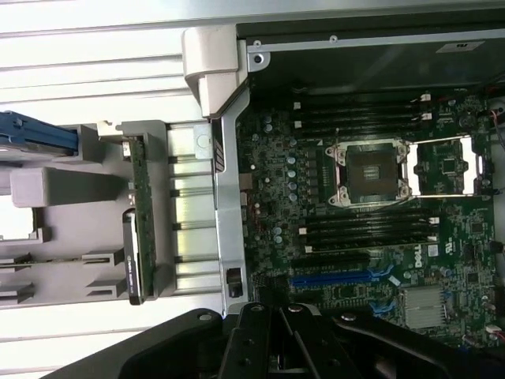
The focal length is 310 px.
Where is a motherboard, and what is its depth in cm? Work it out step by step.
Position in the image: (367, 189)
Edge pixels: (363, 94), (369, 309)
Apparent size = sqrt((369 - 363)^2 + (309 - 94)^2) = 215 px
Real size ≈ 24.6 cm
Distance = focal length * real size / apparent size = 310 * 24.6 / 215 = 35.5 cm
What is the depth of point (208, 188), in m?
0.370
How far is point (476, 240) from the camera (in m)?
0.360
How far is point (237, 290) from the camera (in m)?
0.204
